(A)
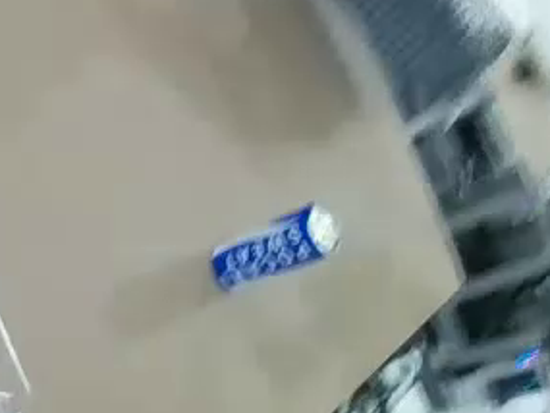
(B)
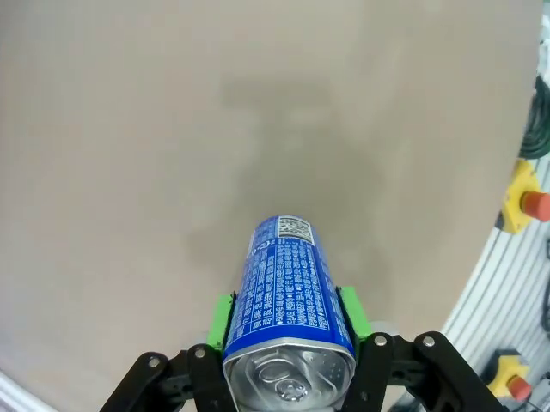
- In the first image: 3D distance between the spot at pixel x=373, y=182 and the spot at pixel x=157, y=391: 0.566 m
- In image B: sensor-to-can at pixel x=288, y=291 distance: 0.118 m
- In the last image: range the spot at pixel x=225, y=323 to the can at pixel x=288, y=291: 0.030 m
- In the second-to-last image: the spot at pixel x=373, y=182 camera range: 1.064 m
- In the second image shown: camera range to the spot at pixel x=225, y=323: 0.122 m
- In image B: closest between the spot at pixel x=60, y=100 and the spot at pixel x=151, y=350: the spot at pixel x=60, y=100
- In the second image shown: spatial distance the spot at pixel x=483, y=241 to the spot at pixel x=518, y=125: 0.122 m
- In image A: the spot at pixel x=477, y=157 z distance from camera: 3.824 m
